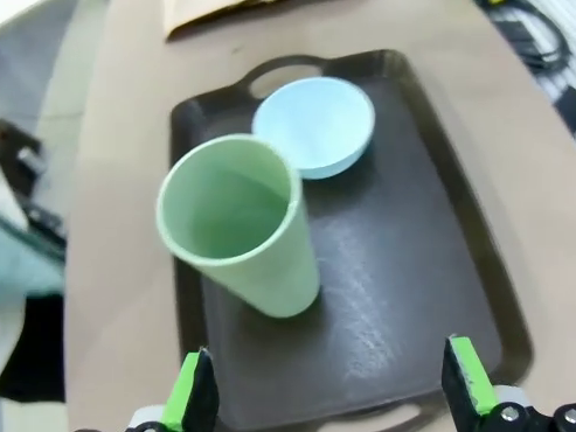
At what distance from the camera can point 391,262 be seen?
37.0 centimetres

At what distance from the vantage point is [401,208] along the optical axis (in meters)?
0.39

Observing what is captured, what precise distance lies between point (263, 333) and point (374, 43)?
0.39 metres

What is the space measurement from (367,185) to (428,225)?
2.87 inches

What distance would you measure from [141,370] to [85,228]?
18.7cm

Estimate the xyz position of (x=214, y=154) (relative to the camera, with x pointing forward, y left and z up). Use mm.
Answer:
(269, 47, 39)

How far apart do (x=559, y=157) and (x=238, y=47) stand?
43.3 cm

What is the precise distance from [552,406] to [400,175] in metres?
0.26

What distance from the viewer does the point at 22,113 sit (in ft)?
6.64

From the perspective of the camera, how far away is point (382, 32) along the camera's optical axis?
526mm

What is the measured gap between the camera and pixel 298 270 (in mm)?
284

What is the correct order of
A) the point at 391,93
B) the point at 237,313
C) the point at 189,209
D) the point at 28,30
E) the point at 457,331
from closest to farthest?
1. the point at 189,209
2. the point at 457,331
3. the point at 237,313
4. the point at 391,93
5. the point at 28,30

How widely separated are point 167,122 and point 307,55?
19.2cm

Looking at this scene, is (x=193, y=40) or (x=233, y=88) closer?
(x=233, y=88)

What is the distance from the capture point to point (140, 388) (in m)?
0.36

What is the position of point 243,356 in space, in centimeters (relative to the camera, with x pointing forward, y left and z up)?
(35.4, 3.9, -12.2)

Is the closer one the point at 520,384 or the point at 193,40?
the point at 520,384

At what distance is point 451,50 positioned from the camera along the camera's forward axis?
490 millimetres

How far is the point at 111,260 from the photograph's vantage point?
1.412 feet

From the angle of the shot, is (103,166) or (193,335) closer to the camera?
(193,335)

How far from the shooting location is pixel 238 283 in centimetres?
25.3

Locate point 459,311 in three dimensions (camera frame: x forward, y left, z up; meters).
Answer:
(0.338, -0.146, -0.082)

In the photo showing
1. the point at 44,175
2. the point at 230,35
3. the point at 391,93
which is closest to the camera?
the point at 391,93
